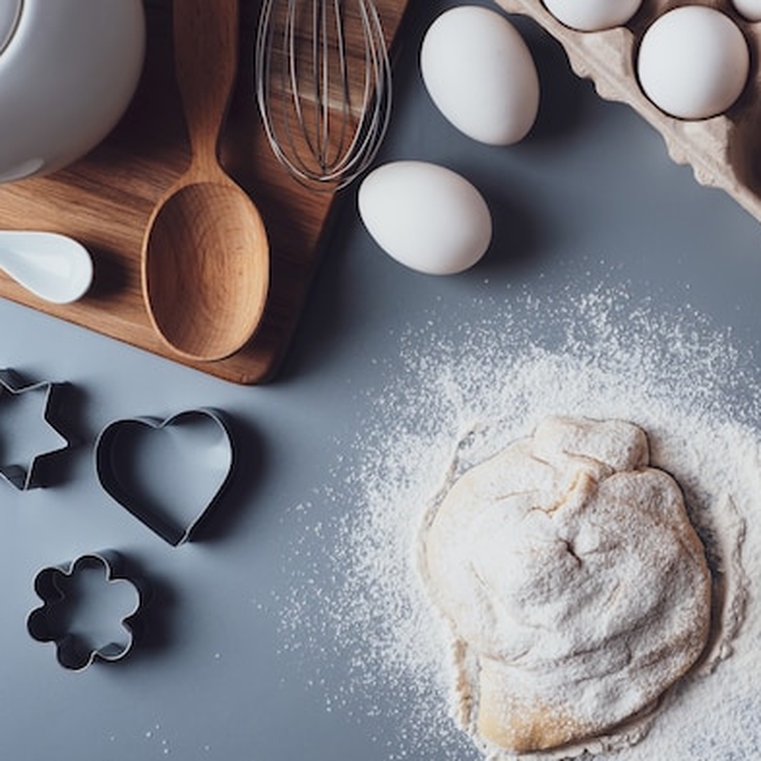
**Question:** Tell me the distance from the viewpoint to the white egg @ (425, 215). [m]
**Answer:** About 0.661 m.

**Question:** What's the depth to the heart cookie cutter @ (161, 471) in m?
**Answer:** About 0.714 m.

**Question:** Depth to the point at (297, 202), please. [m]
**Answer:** About 0.684 m.

